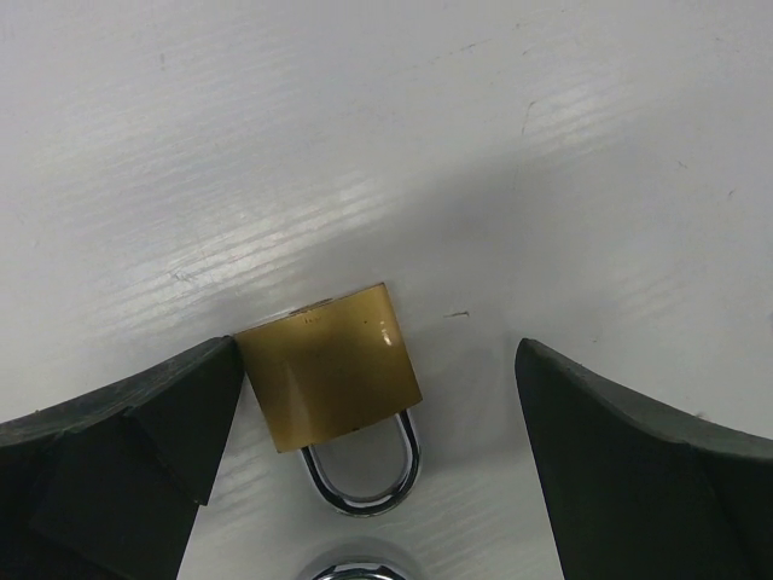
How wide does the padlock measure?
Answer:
50 mm
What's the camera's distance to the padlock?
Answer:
147 mm
